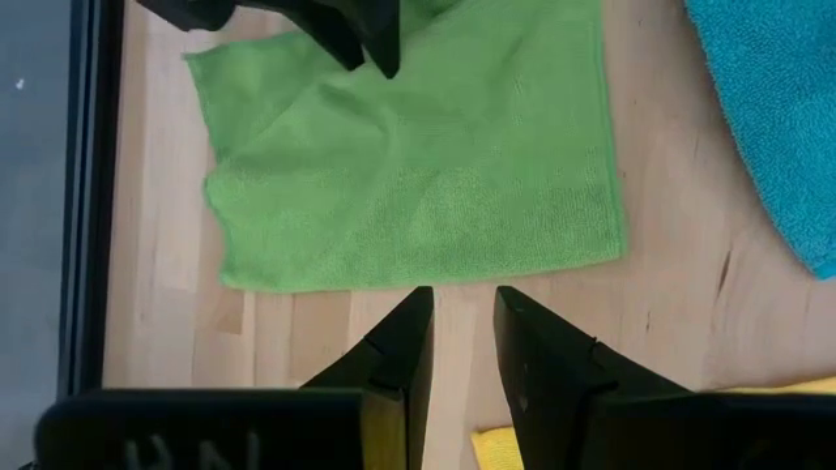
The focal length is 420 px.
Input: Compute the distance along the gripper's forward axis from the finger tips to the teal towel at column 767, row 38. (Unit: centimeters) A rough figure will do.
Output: 14 cm
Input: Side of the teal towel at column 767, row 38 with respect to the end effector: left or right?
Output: right
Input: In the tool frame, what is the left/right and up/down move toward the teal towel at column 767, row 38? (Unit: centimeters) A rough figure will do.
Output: right by 17 cm, then up by 8 cm
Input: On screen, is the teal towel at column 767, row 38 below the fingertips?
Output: no
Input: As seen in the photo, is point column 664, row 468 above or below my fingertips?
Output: below
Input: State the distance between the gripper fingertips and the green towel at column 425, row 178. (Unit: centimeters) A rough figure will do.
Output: 19 cm
